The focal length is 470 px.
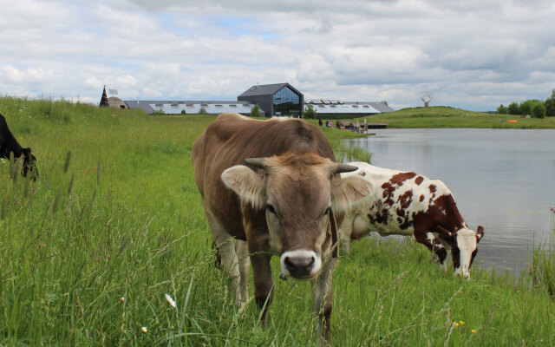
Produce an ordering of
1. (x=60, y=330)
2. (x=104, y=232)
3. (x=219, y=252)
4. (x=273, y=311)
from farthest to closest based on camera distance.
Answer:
(x=219, y=252) → (x=273, y=311) → (x=104, y=232) → (x=60, y=330)

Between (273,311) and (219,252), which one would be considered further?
(219,252)

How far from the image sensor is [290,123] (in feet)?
12.5

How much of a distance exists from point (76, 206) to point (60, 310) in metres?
1.31

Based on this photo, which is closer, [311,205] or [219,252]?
[311,205]

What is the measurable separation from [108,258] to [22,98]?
715 inches

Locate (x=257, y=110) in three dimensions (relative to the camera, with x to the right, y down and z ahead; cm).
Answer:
(-290, -896, 6625)

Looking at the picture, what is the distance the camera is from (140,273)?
8.17 feet

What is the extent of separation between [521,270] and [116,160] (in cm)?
860

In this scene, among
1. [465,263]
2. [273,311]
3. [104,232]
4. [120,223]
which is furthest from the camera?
[465,263]

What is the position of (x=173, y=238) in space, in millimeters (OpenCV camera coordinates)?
(-966, 606, 4301)

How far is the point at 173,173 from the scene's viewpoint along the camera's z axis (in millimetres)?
11352

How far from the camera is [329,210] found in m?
3.10

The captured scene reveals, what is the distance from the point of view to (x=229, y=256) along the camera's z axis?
5.12 m

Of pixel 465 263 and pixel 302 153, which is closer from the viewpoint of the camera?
pixel 302 153

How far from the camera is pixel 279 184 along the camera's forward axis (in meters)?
3.02

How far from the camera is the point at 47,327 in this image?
1.86m

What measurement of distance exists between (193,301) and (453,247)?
5.09m

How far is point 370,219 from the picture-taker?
7520 mm

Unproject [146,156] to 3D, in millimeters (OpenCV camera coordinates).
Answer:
(-3673, -476, 13086)

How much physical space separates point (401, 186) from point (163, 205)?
3.80 m

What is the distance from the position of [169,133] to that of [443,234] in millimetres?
16177

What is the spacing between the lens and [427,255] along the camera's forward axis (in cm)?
700
